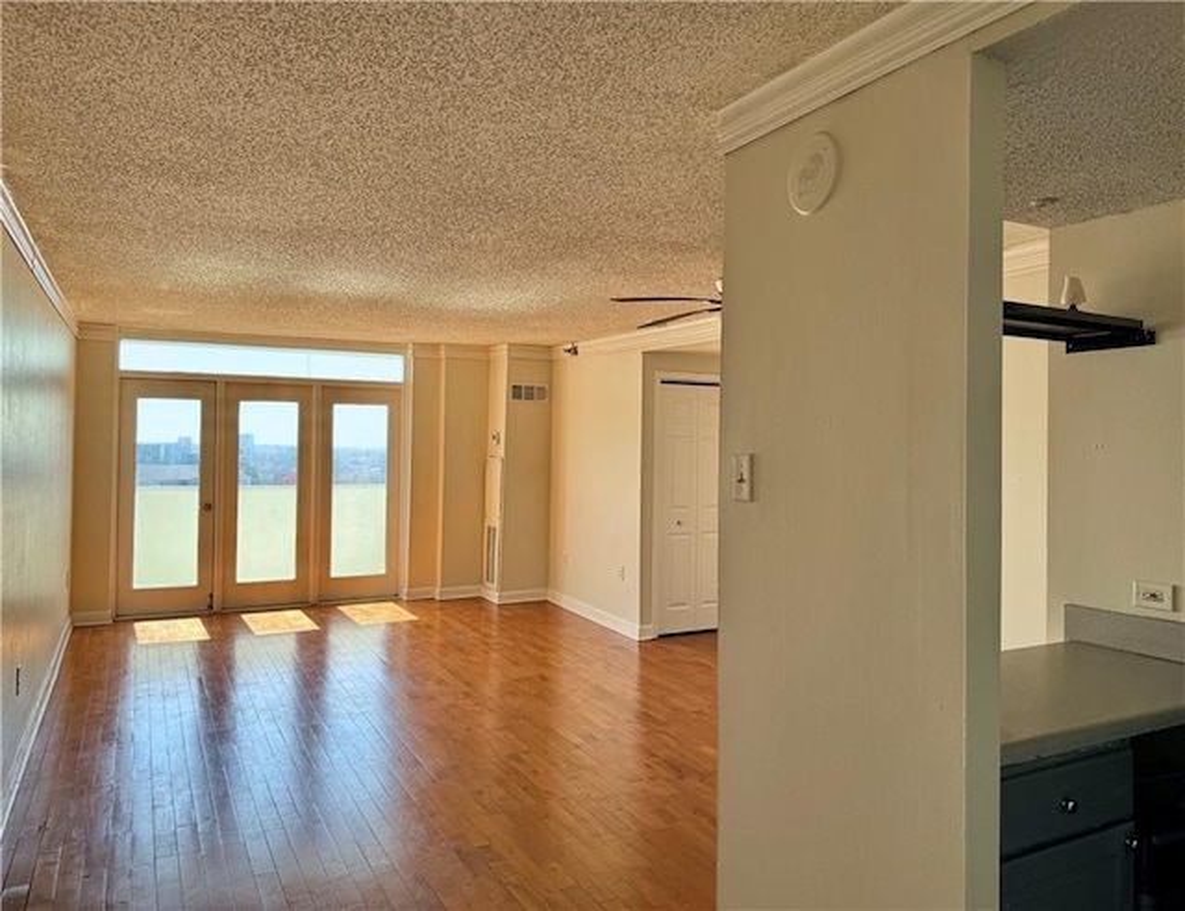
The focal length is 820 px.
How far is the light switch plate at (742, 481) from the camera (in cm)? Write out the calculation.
Edges: (743, 453), (743, 502)
Physical size ≈ 12.7 cm
Size in the image = 502 − 453 = 49 px
Distance from the camera = focal length × physical size ÷ size in the image = 820 × 12.7 ÷ 49 = 212.5 cm
